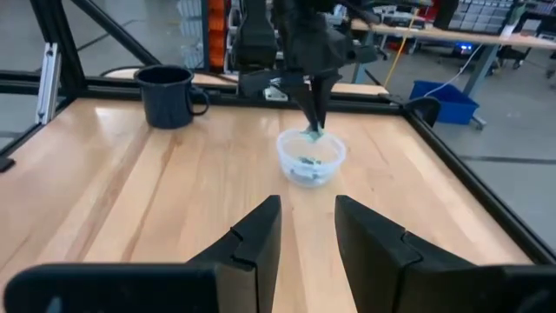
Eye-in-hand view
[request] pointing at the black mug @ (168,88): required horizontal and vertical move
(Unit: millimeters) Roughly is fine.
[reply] left 196 mm and up 1 mm
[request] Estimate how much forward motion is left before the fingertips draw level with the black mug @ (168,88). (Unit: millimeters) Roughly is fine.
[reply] 385 mm
